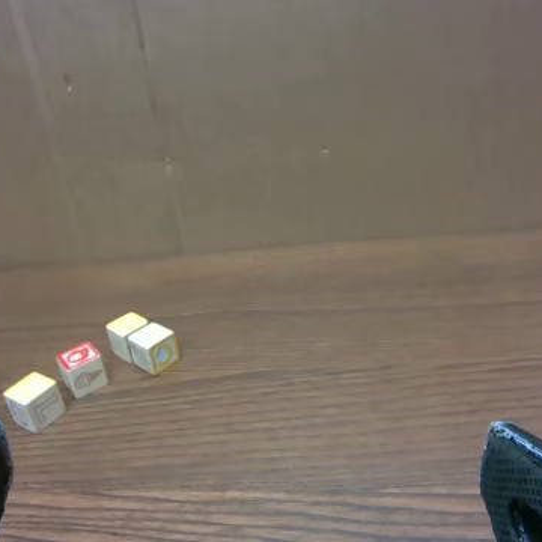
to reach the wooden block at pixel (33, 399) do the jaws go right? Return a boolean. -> false
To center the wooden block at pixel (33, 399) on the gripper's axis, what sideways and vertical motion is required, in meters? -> To center the wooden block at pixel (33, 399) on the tool axis, the gripper moves 0.159 m to the left and 0.171 m down.
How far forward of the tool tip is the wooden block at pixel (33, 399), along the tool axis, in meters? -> Depth-wise, along the approach, the wooden block at pixel (33, 399) lies in front of the fingers by 0.220 m.
